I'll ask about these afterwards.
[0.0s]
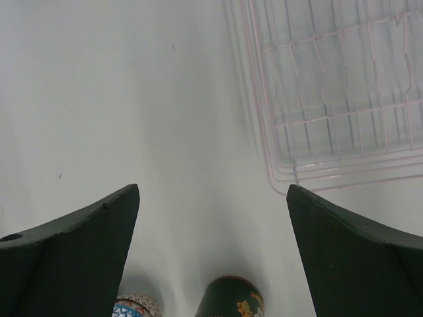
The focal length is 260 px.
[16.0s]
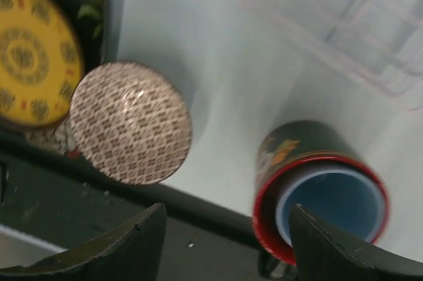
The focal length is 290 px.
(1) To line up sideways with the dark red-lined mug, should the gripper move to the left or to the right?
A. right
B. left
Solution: A
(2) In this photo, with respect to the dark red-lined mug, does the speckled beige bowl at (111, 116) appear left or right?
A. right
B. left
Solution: B
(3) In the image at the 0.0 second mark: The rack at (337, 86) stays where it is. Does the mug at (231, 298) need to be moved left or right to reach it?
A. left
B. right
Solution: B
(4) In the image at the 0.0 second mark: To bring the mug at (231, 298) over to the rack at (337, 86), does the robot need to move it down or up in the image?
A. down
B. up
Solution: B
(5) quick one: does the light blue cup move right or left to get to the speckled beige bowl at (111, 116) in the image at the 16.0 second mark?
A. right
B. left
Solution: B
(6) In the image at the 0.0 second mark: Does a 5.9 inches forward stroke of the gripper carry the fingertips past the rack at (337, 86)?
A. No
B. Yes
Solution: A
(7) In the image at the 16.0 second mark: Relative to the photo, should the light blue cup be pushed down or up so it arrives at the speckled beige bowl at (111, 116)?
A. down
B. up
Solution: B
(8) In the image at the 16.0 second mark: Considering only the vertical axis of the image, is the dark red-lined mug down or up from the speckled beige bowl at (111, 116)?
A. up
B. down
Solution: B
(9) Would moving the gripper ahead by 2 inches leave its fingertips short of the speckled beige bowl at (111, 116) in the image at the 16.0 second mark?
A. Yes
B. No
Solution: A
